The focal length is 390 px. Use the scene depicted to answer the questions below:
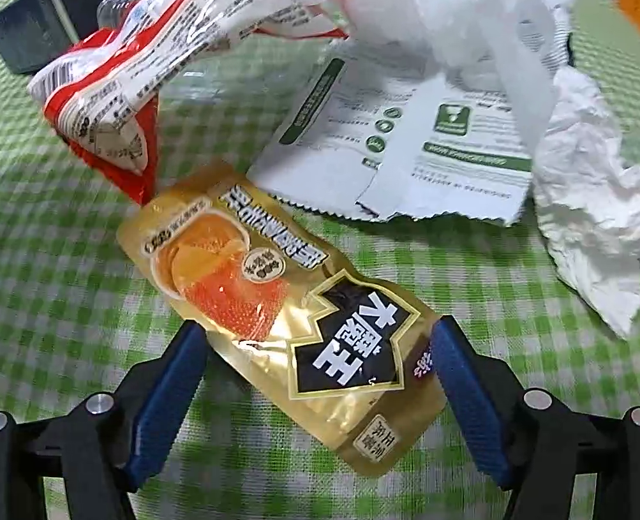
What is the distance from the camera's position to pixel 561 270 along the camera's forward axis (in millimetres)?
139

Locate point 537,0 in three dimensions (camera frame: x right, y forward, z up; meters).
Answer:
(0.097, 0.125, 0.111)

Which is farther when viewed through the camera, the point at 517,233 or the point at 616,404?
the point at 517,233

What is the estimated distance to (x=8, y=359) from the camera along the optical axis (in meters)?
0.12

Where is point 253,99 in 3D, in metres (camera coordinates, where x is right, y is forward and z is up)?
(-0.036, 0.195, 0.085)

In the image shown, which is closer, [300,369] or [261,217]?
[300,369]

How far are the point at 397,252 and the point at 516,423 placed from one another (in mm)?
86

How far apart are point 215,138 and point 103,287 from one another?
0.09 metres

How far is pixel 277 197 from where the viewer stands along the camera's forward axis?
0.16m

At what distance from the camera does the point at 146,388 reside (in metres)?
0.08

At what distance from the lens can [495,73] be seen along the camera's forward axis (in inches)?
5.45

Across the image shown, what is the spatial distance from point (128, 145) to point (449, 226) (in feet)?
0.43

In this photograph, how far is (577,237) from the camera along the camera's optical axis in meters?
0.13

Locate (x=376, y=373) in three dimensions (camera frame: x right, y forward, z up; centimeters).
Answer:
(1.7, 11.7, -3.5)

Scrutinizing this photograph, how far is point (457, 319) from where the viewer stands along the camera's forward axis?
132 mm

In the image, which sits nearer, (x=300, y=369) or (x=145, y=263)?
(x=300, y=369)

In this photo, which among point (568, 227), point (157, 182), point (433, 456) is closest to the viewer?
point (433, 456)

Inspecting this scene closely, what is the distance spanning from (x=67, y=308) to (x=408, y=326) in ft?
0.42

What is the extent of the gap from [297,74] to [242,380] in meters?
0.17

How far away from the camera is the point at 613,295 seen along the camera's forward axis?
123 mm

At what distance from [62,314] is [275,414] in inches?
3.62

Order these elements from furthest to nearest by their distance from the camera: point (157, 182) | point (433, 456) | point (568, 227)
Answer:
point (157, 182)
point (568, 227)
point (433, 456)

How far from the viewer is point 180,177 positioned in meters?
0.17
